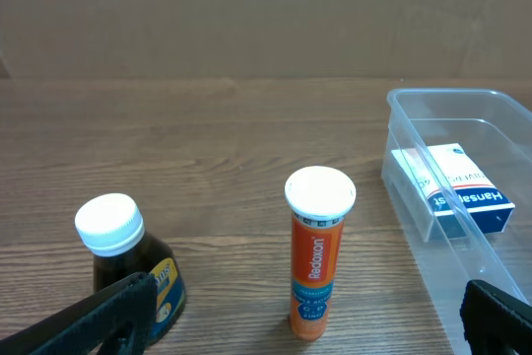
Q: Gripper aimed at the dark bottle at 125,257, within 0.05m? Answer yes or no.
A: No
Q: If I wanted my jaws lined up with the orange tube at 317,250, how far would I slide sideways? [m] Just the number. Count right as positive.
A: 0.005
Q: how much further does the gripper need to advance to be level with the orange tube at 317,250
[m] Just the number.
A: 0.052
Q: Determine the axial distance between the fingertips and the dark bottle at 125,257. [m] Just the number.
A: 0.068
